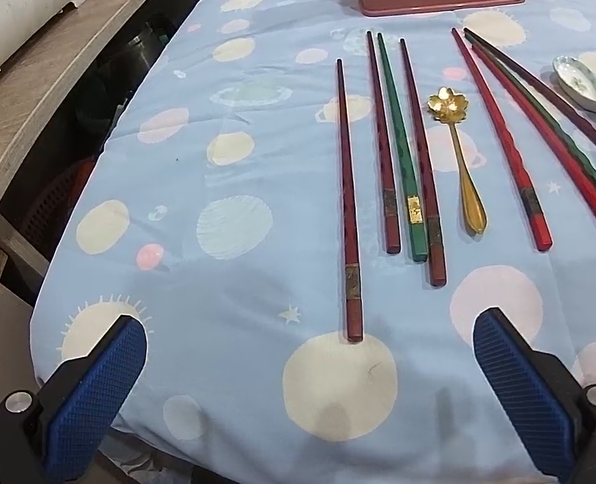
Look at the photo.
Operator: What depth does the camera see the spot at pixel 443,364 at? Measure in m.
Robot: 0.168 meters
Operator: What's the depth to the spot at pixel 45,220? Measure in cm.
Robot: 59.7 centimeters
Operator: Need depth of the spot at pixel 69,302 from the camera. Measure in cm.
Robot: 23.3 centimeters
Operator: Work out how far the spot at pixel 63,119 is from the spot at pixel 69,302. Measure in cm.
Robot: 60.9 centimeters
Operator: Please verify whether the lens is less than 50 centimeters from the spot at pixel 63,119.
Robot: no
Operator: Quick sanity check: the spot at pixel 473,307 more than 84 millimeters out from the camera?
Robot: yes
